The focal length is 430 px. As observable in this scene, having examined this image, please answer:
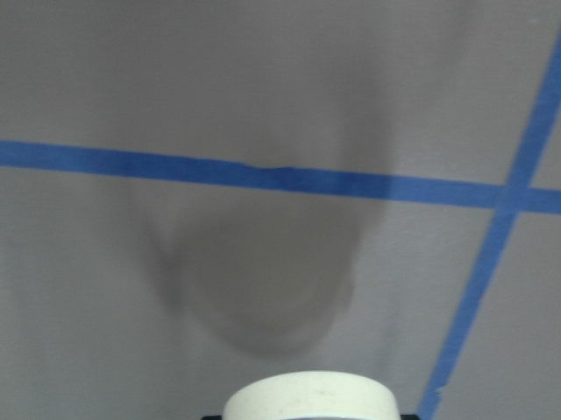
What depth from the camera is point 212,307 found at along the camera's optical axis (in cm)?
19.9

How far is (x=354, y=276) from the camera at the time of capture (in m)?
0.19

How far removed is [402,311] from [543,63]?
118 millimetres

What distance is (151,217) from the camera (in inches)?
7.02

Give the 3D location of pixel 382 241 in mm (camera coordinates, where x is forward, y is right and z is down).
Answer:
(182, 27, 13)

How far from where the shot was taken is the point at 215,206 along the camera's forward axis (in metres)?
0.18

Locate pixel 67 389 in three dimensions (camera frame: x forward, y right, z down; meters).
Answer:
(0.219, -0.130, 0.093)

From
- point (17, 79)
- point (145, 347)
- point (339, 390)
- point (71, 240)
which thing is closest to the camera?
point (339, 390)

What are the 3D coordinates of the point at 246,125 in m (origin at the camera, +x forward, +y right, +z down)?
(0.161, -0.027, -0.032)

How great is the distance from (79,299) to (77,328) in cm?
1.8

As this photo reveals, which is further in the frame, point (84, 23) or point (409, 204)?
point (409, 204)

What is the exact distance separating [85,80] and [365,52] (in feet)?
0.33

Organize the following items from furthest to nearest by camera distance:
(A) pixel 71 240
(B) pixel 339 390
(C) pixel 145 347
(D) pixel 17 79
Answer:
(C) pixel 145 347, (A) pixel 71 240, (D) pixel 17 79, (B) pixel 339 390

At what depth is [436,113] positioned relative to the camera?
0.16m

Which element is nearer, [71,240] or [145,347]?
[71,240]

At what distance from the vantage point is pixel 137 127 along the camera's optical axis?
0.16 metres

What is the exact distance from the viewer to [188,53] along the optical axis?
0.15 m

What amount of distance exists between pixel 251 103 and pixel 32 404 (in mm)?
200

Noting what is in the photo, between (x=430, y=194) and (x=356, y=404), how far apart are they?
3.39 inches

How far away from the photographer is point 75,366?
21.3 cm

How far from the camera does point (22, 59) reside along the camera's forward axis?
15.2cm

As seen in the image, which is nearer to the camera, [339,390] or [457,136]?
[339,390]

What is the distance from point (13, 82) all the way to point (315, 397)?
0.504 feet
